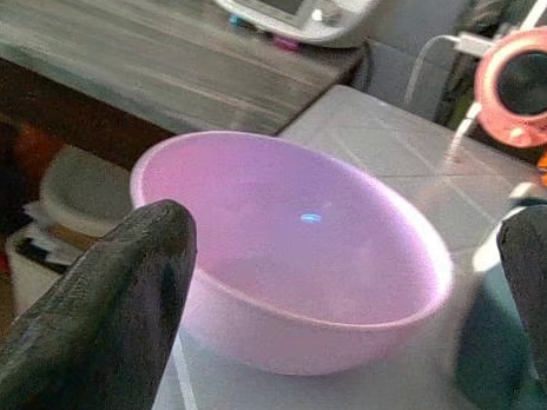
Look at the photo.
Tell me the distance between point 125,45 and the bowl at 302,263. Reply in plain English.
Straight-line distance, point 125,45 to the bowl at 302,263: 365 millimetres.
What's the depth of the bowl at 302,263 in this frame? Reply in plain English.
From where the picture was taken, the bowl at 302,263 is about 274 millimetres away.
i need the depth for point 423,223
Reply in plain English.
Measured from the camera, point 423,223 is 237 millimetres away.
